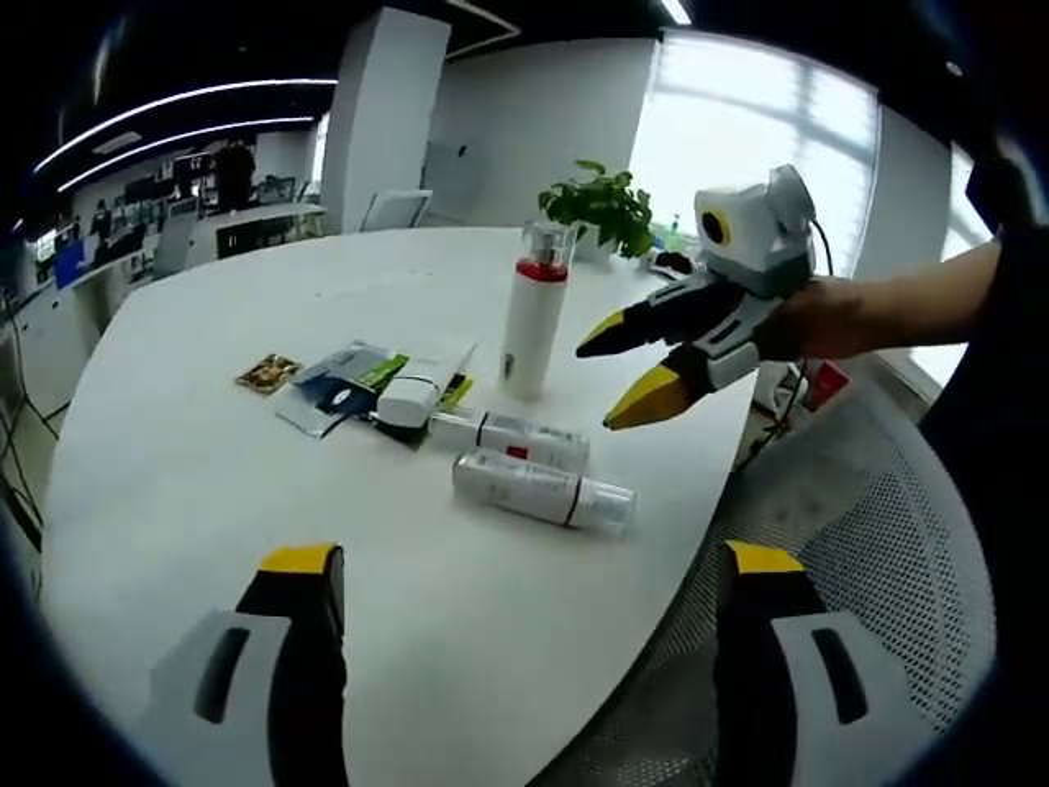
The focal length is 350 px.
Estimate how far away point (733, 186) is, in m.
0.164
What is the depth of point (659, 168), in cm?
202.9
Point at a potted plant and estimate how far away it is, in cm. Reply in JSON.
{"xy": [610, 212], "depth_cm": 90.7}
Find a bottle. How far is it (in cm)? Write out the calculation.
Location: (551, 495)
Opposite edges: (535, 517), (549, 468)
Span in the image = sqrt((549 - 535)**2 + (517 - 468)**2) = 51 px
Real span ~ 3.4 cm
Depth = focal length * real span / span in the image = 350 * 3.4 / 51 = 23.3 cm
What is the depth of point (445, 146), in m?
2.912
